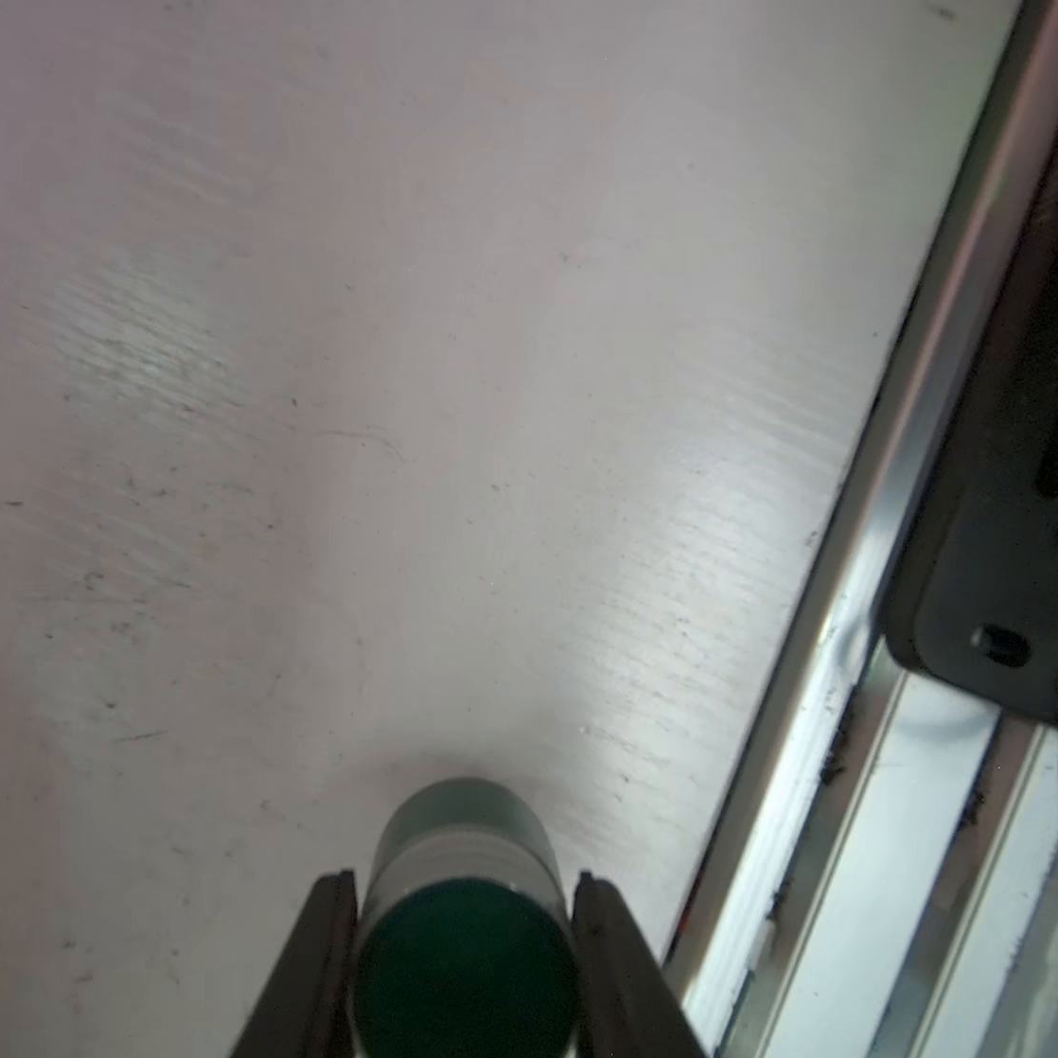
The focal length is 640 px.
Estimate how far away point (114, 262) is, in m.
0.13
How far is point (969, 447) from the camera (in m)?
0.12
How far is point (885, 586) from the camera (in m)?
0.13
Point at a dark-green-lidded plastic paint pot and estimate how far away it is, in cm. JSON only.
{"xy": [498, 1014], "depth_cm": 7.8}
